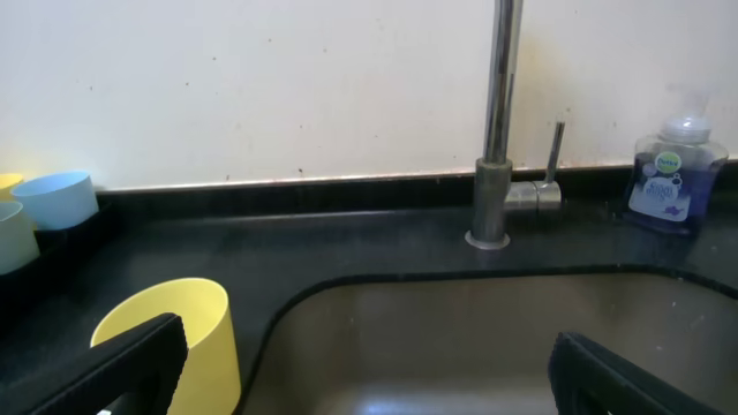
### left or right of the jaws: the faucet located at 498,115
right

### how far is the soap bottle located at 675,178 away from the gripper tips
Answer in centimeters.
39.4 cm

### Do you know how far the fingertips are from the yellow cup located at 210,364 (centimeters)?
17.5 cm

### Ignoring left-right and up-down, how far ahead of the fingers along the gripper's axis is the faucet located at 498,115 (centimeters)?
29.0 cm

